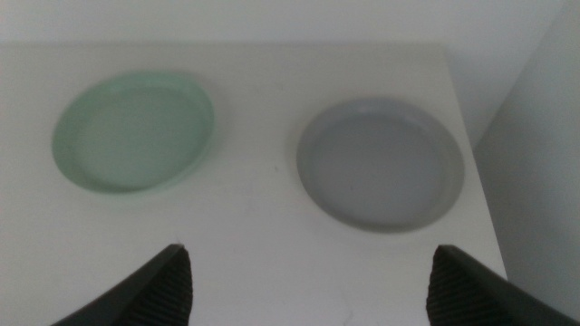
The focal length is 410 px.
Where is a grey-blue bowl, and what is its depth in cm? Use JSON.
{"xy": [381, 163], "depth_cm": 47.5}
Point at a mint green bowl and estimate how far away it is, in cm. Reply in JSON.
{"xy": [134, 131], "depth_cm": 49.9}
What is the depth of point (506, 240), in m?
0.686
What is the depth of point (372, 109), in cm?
51.6
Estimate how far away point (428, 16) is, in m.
0.558
